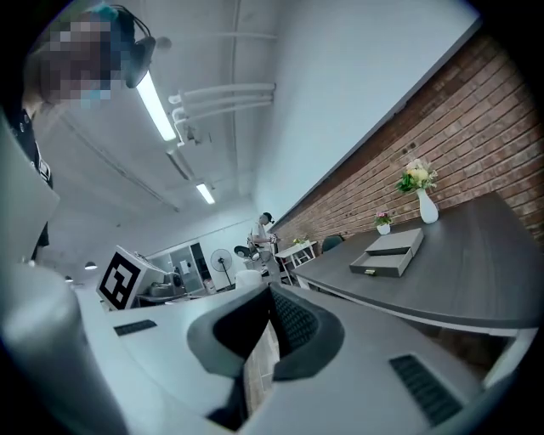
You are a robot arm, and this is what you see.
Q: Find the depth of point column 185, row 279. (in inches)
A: 164.8 inches.
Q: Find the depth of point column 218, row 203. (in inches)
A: 173.8 inches.
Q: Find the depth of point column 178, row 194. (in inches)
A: 129.4 inches.
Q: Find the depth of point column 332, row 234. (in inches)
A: 59.8 inches.
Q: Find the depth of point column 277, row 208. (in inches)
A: 107.8 inches.
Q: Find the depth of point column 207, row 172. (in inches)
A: 99.3 inches.
